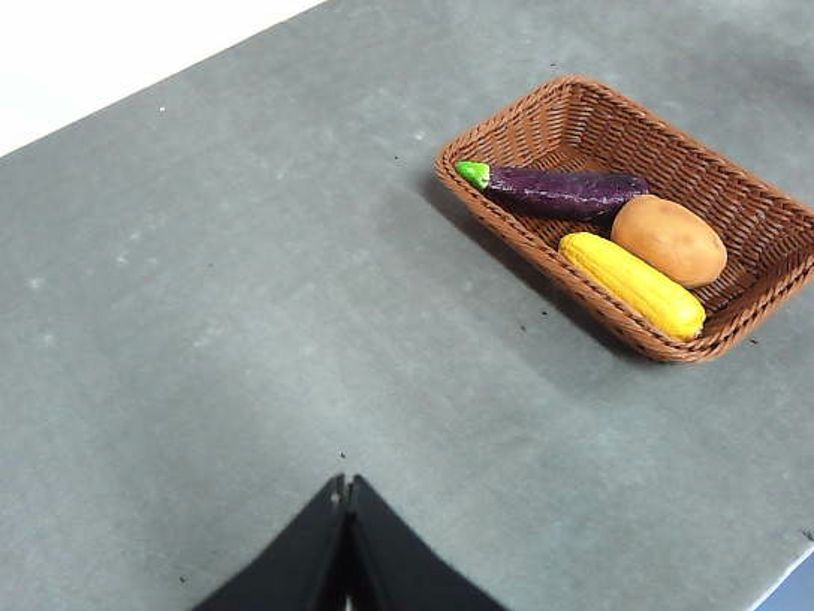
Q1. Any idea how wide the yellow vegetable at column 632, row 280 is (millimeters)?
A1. My estimate is 34 millimeters.

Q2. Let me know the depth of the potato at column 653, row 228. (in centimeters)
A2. I'd estimate 55 centimeters.

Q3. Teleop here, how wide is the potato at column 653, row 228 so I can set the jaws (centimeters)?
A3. Maybe 6 centimeters.

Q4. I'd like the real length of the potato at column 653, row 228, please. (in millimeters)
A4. Estimated 91 millimeters.

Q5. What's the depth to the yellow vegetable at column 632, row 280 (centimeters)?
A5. 53 centimeters, roughly.

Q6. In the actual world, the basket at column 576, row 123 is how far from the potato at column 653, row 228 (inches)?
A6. It comes to 7 inches.

